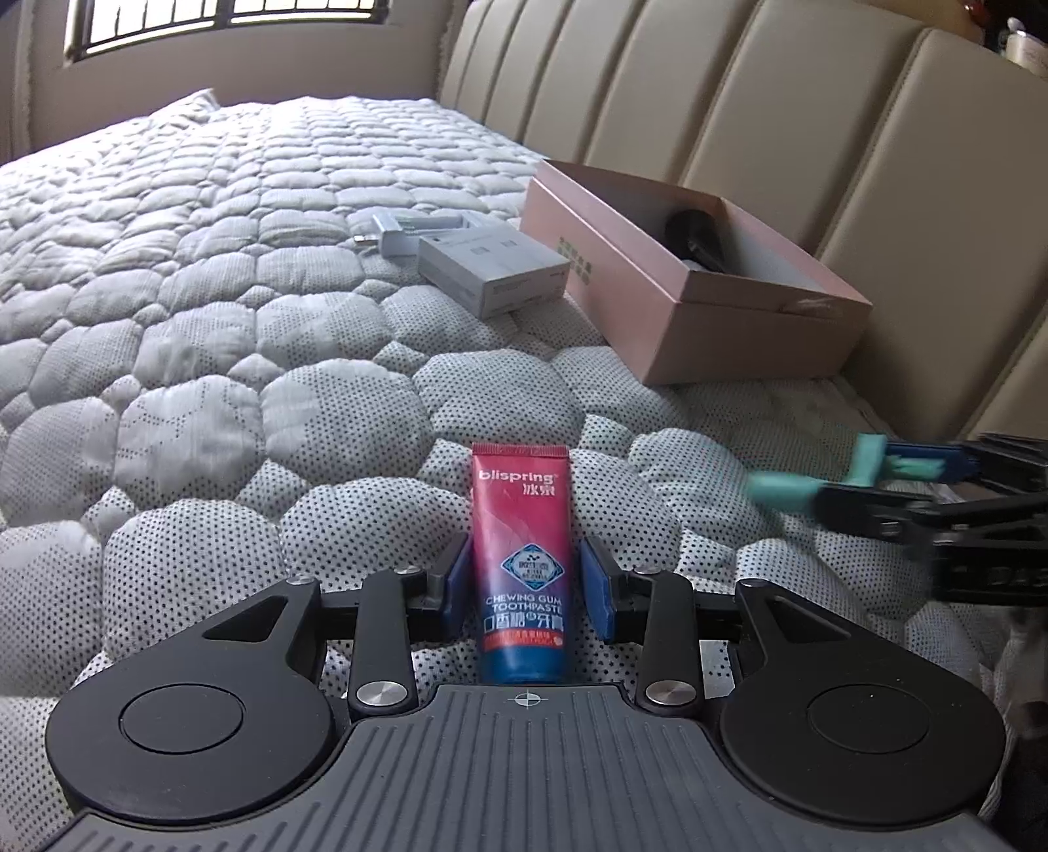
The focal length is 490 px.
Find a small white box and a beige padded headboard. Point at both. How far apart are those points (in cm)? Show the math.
Small white box: at (492, 271), depth ≈ 25.7 cm
Beige padded headboard: at (893, 146), depth ≈ 25.1 cm
Difference in the image plane ≈ 33.5 cm
Depth difference = 25.7 - 25.1 = 0.6 cm
Distance = √(difference in the image plane² + depth difference²) = √(33.5² + 0.6²) = 33.5 cm
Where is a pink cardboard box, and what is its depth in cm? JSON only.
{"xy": [784, 318], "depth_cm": 25.2}
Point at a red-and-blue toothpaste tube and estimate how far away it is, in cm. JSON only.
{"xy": [522, 486], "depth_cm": 15.4}
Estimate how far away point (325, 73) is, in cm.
144.6
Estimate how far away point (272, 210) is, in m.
0.34
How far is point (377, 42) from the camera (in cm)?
144.3
